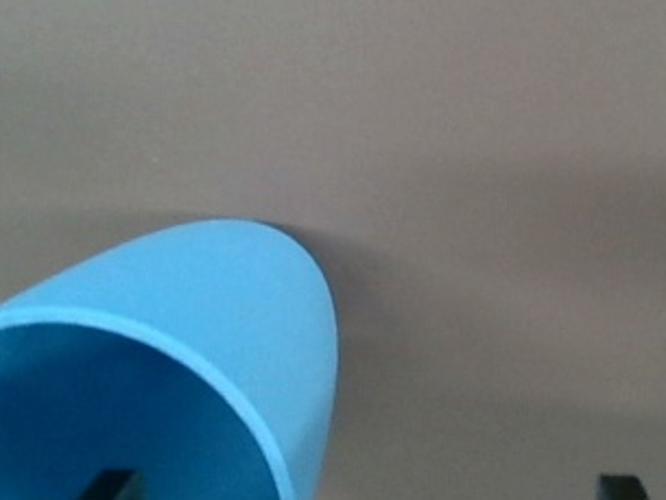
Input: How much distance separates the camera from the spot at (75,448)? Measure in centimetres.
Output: 21.6
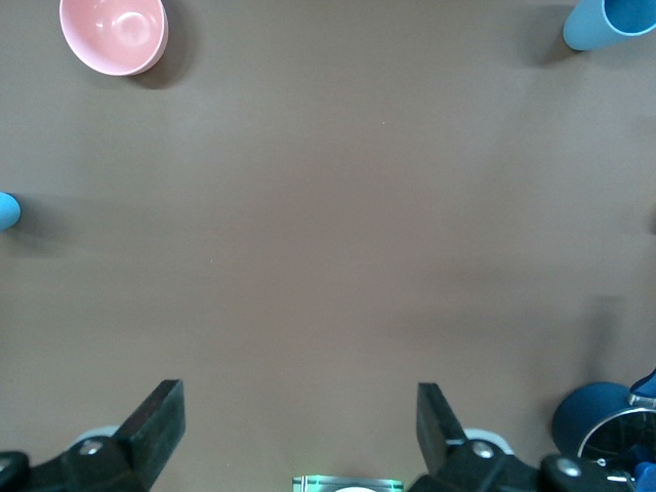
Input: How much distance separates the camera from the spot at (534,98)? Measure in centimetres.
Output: 56.4
